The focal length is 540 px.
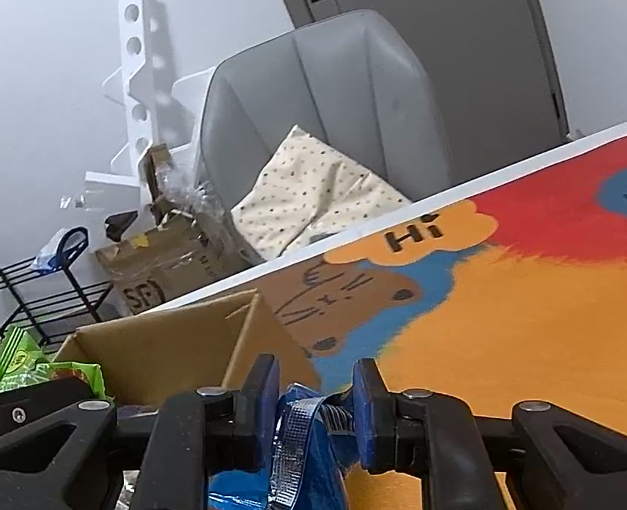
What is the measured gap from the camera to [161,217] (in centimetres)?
181.3

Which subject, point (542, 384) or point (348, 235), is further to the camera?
point (348, 235)

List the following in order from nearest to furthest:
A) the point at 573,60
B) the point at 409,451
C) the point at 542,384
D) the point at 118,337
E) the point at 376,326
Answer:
the point at 409,451 < the point at 542,384 < the point at 118,337 < the point at 376,326 < the point at 573,60

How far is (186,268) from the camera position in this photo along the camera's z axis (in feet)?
5.950

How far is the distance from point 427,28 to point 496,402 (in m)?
1.766

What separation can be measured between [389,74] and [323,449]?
3.096 feet

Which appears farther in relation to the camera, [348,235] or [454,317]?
[348,235]

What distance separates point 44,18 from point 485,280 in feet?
6.316

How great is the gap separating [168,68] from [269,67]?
0.903m

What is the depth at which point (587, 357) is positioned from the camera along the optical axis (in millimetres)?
299

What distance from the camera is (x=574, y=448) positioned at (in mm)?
80

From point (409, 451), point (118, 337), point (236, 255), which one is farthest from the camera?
point (236, 255)

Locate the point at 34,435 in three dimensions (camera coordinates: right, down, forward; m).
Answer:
(-0.047, 0.031, 0.079)

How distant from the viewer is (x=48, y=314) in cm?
225.2

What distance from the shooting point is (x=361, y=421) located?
0.107m

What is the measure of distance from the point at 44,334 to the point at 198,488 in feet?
8.409

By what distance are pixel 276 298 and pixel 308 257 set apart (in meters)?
0.066

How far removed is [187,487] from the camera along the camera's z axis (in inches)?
2.59

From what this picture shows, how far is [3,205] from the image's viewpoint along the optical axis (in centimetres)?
202.2

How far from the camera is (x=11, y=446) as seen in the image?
0.075m

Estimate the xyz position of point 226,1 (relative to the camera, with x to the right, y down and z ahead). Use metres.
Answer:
(-0.304, -0.873, 1.732)

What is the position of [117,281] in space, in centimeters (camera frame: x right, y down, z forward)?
(-69.0, 9.8, 184.2)

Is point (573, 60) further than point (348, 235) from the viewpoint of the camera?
Yes
